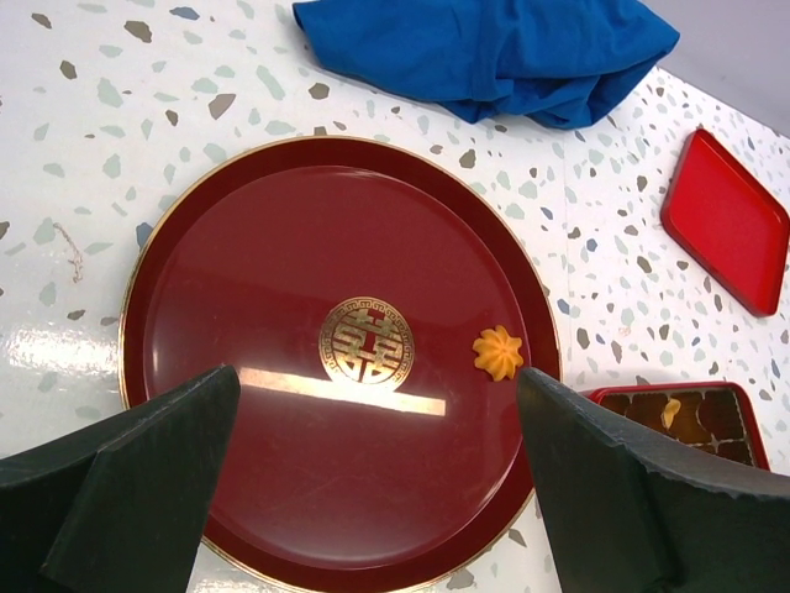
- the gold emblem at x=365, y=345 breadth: 68 millimeters
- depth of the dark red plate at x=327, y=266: 341 millimeters
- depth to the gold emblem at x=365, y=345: 335 millimeters
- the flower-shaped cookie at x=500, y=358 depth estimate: 367 millimeters
